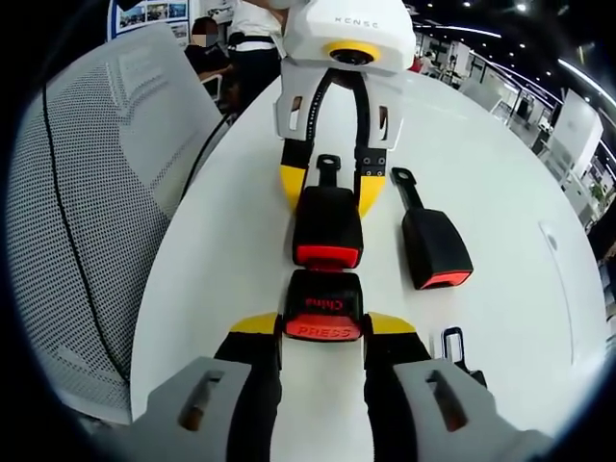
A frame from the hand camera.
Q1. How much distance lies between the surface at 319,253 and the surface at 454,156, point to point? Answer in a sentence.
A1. Measured point to point, the surface at 319,253 and the surface at 454,156 are 337 mm apart.

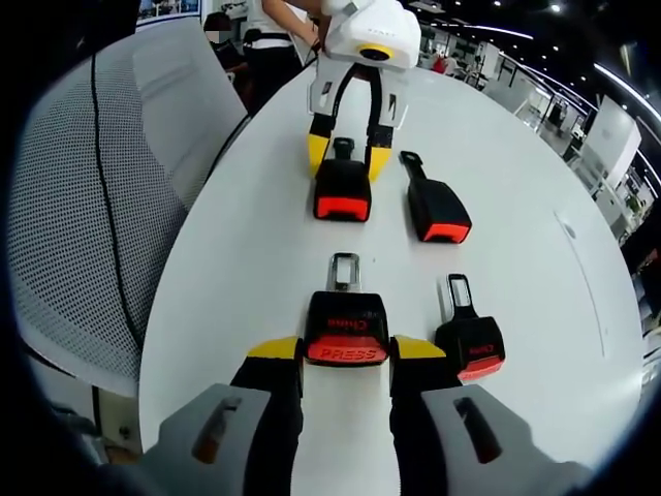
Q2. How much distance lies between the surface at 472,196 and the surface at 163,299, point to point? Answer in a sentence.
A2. Measured point to point, the surface at 472,196 and the surface at 163,299 are 382 mm apart.

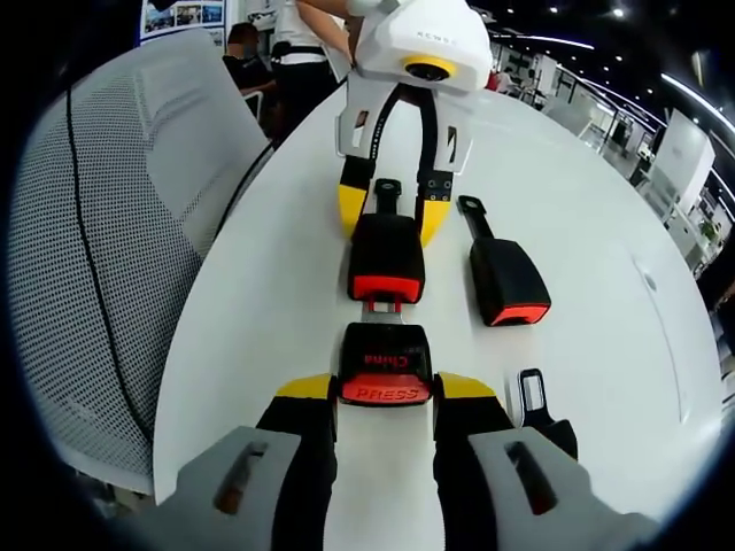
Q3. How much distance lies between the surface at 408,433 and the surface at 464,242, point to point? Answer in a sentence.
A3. Measured point to point, the surface at 408,433 and the surface at 464,242 are 169 mm apart.

